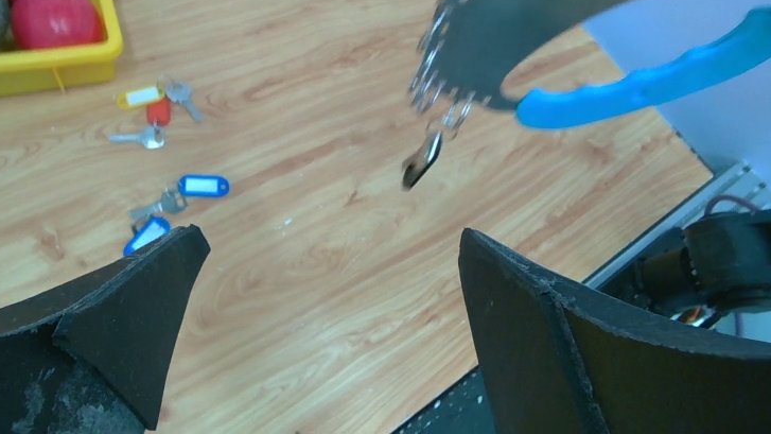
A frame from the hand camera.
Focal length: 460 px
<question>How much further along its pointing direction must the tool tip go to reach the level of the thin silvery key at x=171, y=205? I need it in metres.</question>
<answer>Still 0.176 m.</answer>
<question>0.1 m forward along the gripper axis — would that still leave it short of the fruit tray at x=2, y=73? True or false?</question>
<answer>true</answer>
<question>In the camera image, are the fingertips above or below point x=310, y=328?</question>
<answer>The fingertips appear above point x=310, y=328 in the camera image.</answer>
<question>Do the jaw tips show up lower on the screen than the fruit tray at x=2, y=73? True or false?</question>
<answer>True.</answer>
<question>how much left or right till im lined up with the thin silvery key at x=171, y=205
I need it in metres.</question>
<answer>Close to 0.150 m left.</answer>
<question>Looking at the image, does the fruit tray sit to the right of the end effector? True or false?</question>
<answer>false</answer>
